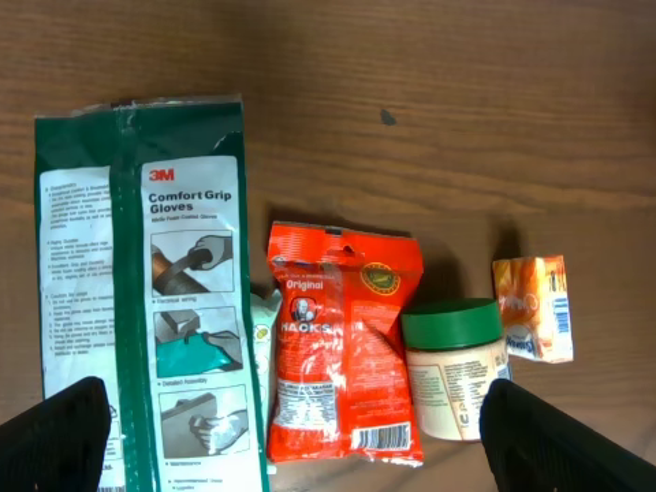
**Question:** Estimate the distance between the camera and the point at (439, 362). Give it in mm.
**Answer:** The point at (439, 362) sits about 289 mm away.

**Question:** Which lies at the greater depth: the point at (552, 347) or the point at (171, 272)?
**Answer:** The point at (552, 347), by depth.

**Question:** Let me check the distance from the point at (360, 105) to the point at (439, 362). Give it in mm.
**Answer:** Approximately 200 mm.

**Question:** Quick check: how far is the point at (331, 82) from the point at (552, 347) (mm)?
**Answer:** 251 mm

